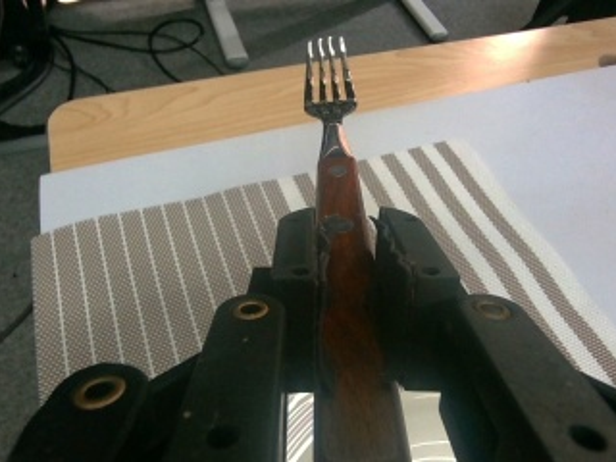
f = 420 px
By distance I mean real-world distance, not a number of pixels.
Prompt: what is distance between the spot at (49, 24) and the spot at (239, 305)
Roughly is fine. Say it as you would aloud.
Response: One hundred fifty-seven centimetres.

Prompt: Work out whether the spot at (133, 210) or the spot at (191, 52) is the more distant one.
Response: The spot at (191, 52).

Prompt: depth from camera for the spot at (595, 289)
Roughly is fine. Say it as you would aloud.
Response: Twenty-six centimetres.

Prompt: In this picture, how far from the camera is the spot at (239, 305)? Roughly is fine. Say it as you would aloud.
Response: Eight centimetres.

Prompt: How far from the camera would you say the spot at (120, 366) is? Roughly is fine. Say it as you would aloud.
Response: Six centimetres.

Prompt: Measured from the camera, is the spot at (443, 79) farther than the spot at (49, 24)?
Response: No.

